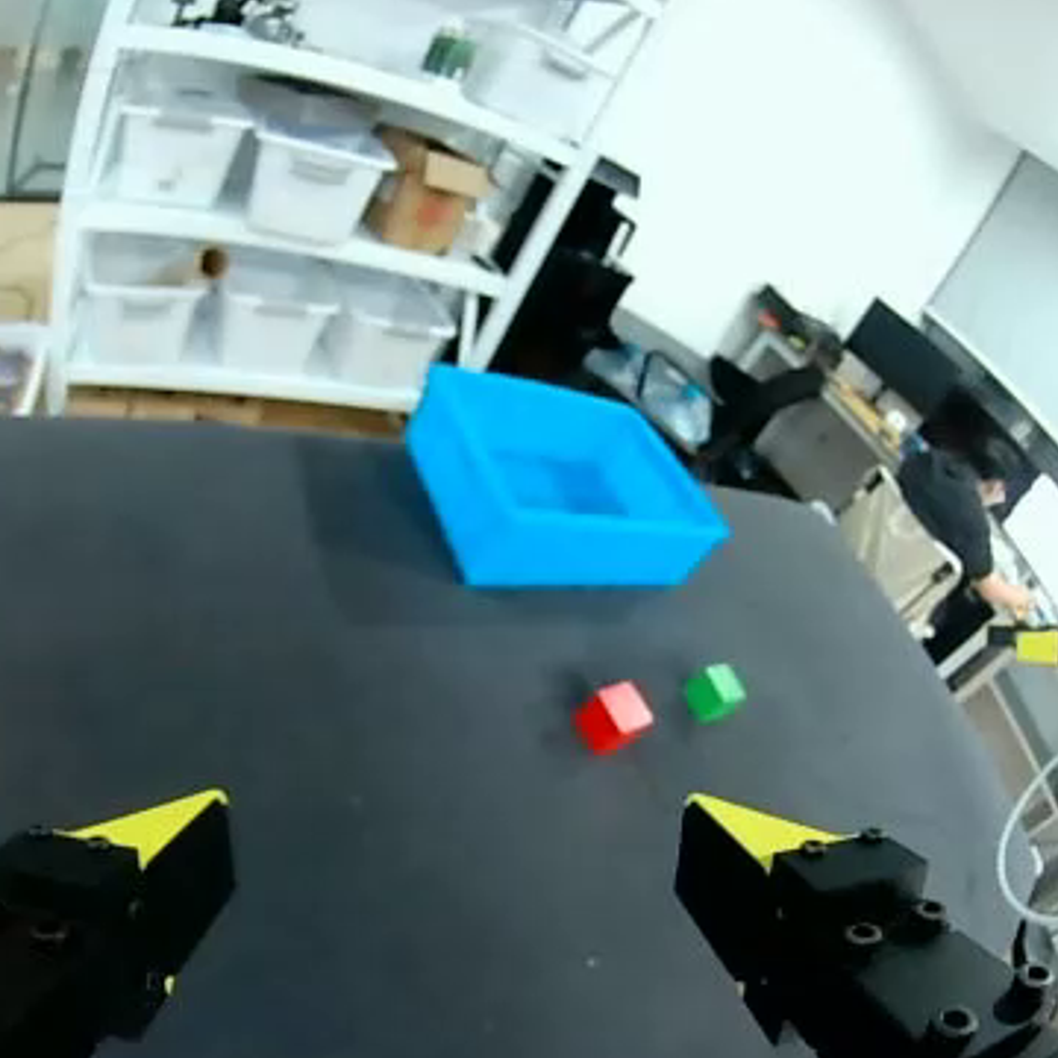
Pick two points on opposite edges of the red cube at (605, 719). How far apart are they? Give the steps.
Physical size ≈ 4.5 cm
Edges: (578, 733), (644, 700)
Apparent size = √((644 − 578)² + (733 − 700)²) = 74 px
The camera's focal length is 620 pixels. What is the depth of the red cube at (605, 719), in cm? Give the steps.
Distance = focal length × physical size / apparent size = 620 × 4.5 / 74 = 37.7 cm
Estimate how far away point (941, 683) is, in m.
0.690
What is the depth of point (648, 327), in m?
2.169
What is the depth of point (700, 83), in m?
1.531
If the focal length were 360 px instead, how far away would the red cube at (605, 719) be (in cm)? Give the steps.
Distance = focal length × physical size / apparent size = 360 × 4.5 / 74 = 21.9 cm
